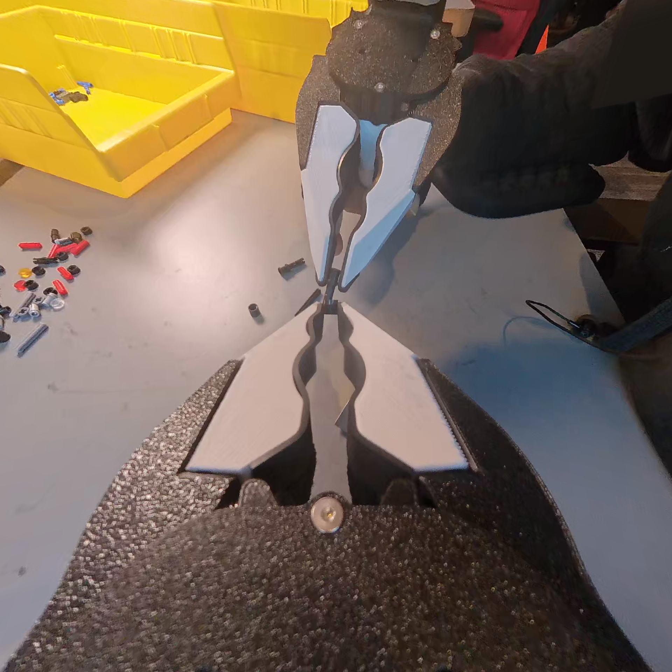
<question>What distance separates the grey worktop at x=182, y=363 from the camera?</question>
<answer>I'd estimate 19.4 cm.</answer>
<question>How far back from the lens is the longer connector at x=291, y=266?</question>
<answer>The longer connector at x=291, y=266 sits about 23.7 cm away.</answer>
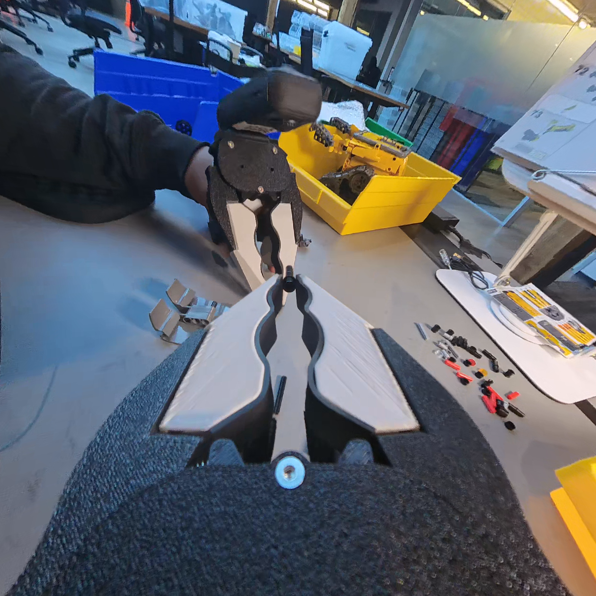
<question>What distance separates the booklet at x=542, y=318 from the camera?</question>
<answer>I'd estimate 40.1 cm.</answer>
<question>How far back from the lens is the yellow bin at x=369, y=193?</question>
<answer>The yellow bin at x=369, y=193 sits about 37.4 cm away.</answer>
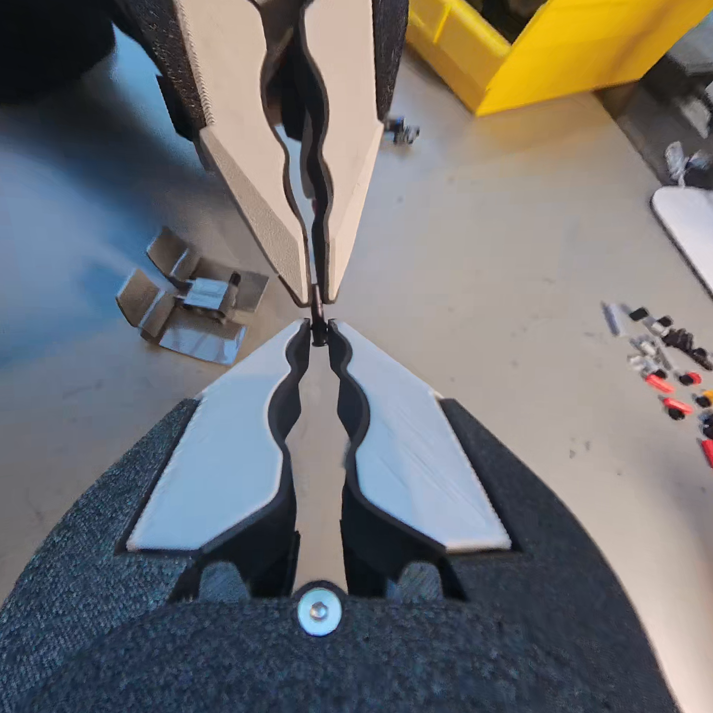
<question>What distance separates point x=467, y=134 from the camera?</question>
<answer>I'd estimate 31.9 cm.</answer>
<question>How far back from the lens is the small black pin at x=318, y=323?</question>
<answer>The small black pin at x=318, y=323 sits about 14.7 cm away.</answer>
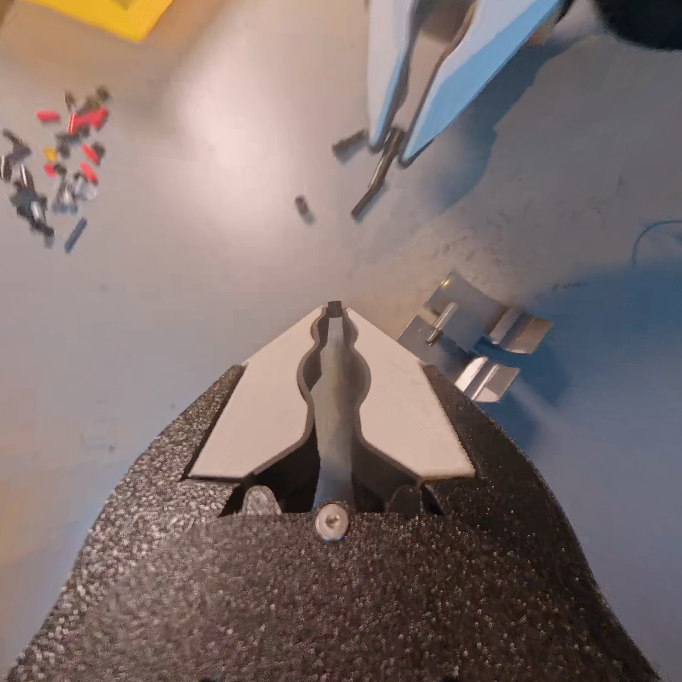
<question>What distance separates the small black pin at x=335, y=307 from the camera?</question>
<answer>I'd estimate 16.0 cm.</answer>
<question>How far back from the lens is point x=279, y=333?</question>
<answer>Point x=279, y=333 sits about 16.6 cm away.</answer>
